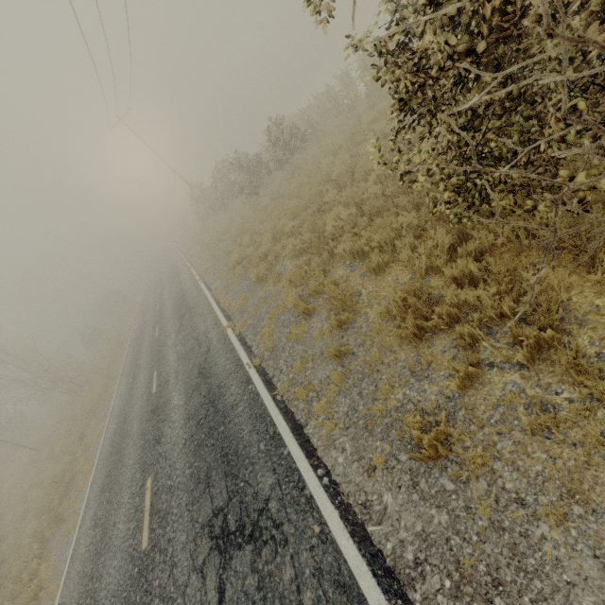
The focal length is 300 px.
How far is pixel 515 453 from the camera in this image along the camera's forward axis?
2.98 m

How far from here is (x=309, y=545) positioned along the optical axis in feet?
12.1

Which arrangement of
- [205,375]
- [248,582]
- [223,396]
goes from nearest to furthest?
1. [248,582]
2. [223,396]
3. [205,375]

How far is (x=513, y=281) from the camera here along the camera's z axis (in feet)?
13.9

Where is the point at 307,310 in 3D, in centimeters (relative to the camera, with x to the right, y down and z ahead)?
(12, 19, 721)

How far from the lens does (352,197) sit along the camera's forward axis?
8.66 m

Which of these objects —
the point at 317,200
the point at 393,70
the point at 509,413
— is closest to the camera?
the point at 393,70

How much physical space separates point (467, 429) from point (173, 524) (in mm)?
5550

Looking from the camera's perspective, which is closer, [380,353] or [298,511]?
[298,511]

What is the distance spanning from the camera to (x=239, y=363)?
7.89m

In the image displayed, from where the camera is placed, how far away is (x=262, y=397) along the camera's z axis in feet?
20.6

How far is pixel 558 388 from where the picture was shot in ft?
10.0

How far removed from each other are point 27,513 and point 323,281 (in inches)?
722

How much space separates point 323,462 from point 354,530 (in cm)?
101

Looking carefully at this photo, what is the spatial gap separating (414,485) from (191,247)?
3059cm

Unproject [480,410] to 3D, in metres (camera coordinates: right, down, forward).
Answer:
(2.02, 1.23, 3.43)

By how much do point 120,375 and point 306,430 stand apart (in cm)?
1648

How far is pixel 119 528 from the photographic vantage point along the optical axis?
22.9 feet

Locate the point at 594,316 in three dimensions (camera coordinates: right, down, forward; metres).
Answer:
(3.15, 0.15, 3.27)

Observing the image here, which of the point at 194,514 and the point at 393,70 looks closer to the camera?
the point at 393,70

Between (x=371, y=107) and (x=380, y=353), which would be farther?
(x=371, y=107)
